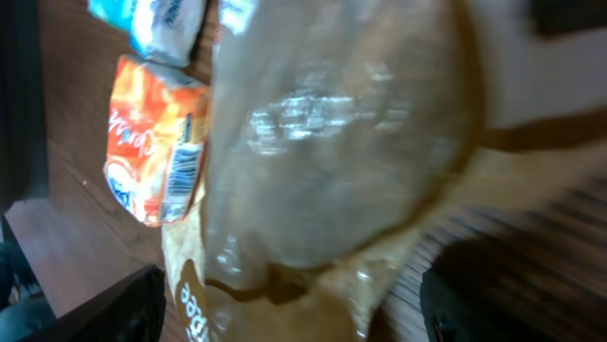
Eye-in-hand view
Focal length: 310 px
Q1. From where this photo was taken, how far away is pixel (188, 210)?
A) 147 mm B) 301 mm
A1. A

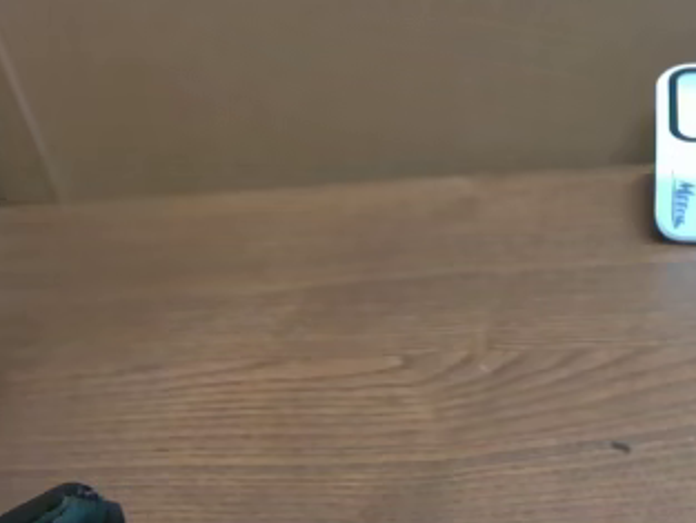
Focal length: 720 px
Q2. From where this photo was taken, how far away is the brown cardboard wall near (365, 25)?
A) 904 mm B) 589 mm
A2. B

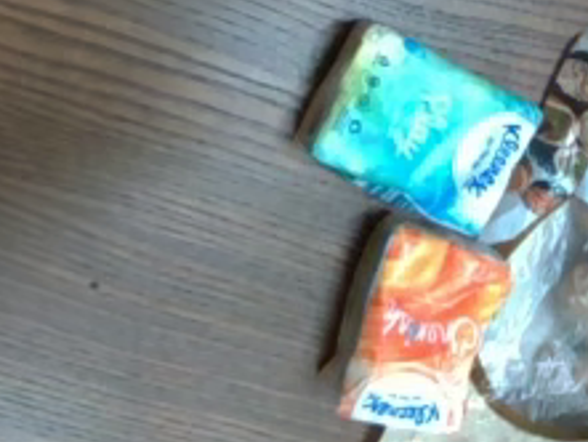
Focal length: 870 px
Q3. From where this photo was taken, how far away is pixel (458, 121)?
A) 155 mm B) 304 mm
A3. B

